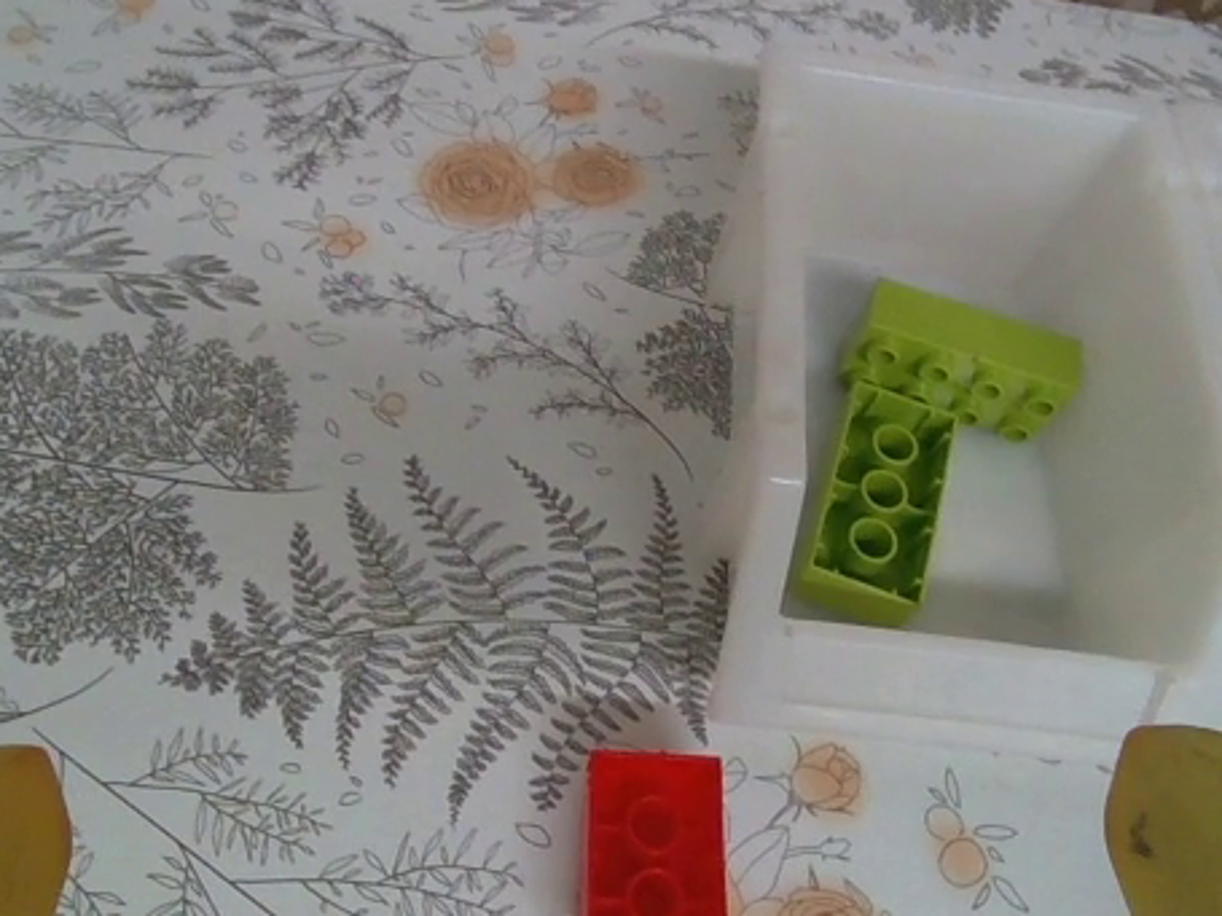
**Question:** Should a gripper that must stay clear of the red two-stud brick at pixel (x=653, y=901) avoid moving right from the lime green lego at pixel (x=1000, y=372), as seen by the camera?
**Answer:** no

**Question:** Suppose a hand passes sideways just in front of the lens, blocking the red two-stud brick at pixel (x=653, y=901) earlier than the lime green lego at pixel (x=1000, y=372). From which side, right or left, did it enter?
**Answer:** left

